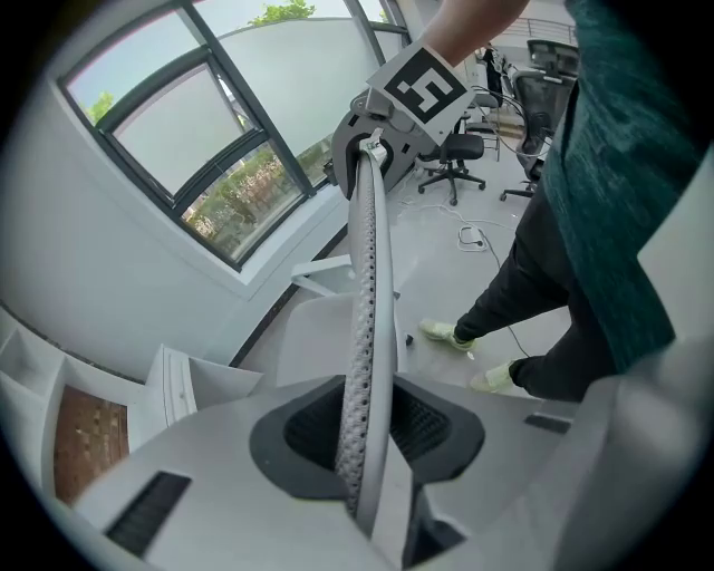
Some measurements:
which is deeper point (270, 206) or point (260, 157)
Point (270, 206)

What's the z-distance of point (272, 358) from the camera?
1.197 m

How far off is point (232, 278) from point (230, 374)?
0.669 m

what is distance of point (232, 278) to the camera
0.997 m

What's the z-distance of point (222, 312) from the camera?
1.018 m

